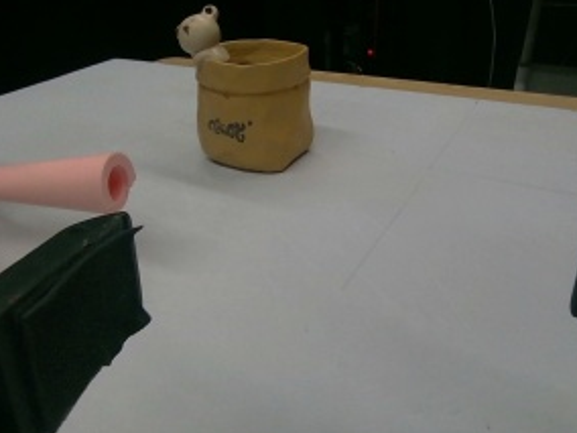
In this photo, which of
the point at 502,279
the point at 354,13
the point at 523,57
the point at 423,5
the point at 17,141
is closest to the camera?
the point at 502,279

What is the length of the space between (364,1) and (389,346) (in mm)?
1952

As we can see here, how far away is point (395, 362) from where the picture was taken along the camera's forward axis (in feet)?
0.561

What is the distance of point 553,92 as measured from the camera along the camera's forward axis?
146.5 centimetres

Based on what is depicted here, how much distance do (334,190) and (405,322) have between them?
11.9cm

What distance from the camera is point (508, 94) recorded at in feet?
1.508

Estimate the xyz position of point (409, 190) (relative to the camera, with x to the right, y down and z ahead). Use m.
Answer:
(0.078, -0.017, 0.279)

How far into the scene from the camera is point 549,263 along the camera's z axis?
208 mm

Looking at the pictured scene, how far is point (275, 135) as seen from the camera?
29.8 cm

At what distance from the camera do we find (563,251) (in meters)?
0.214

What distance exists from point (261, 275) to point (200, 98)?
149mm

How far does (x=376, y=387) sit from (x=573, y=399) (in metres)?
0.070

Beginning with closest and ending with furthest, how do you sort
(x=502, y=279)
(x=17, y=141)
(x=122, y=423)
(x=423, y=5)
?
1. (x=122, y=423)
2. (x=502, y=279)
3. (x=17, y=141)
4. (x=423, y=5)

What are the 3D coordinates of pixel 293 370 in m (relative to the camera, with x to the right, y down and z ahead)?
(0.002, 0.061, 0.173)

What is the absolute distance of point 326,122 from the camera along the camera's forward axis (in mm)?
384

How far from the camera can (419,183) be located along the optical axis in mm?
284

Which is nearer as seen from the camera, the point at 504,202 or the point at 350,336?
the point at 350,336

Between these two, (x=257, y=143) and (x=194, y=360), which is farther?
(x=257, y=143)

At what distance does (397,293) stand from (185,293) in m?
0.101

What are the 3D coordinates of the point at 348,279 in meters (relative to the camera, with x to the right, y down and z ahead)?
(0.030, 0.031, 0.214)

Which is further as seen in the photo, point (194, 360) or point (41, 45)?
point (41, 45)

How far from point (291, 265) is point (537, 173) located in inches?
7.04

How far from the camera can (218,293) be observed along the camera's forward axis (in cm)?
21.5
